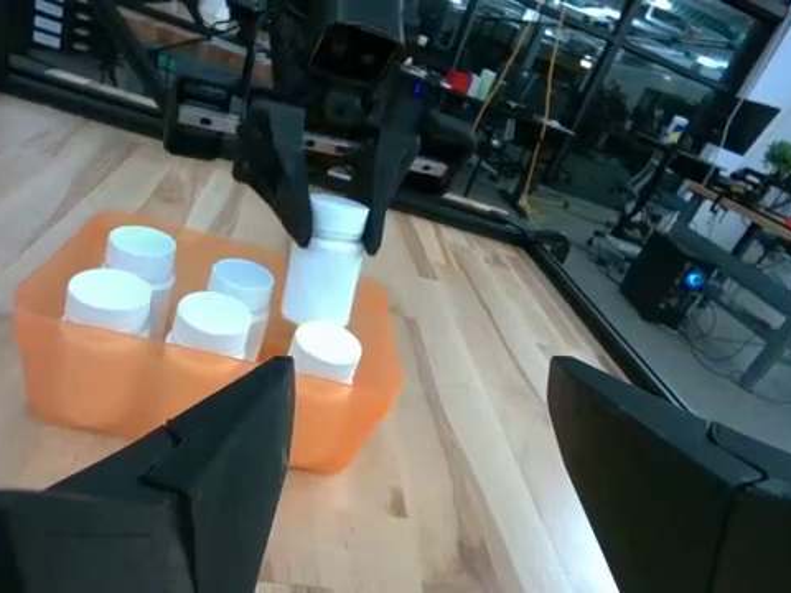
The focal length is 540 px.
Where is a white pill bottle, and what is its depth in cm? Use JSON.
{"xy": [323, 262], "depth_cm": 27.3}
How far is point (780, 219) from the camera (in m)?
2.767
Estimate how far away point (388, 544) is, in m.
0.270
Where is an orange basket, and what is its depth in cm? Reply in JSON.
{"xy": [114, 381], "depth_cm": 24.3}
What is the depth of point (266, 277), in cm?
29.6
